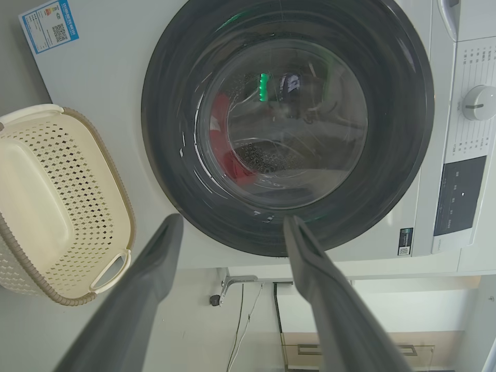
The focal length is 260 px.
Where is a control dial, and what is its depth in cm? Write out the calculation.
Location: (482, 102)
Edge pixels: (482, 85), (482, 120)
Apparent span = 120 - 85 = 35 px
Real span ≈ 4.8 cm
Distance from the camera = focal length · real span / apparent span = 260 · 4.8 / 35 = 35.7 cm
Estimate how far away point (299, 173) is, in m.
0.500
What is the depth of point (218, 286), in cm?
144.5
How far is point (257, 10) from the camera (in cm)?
36.8
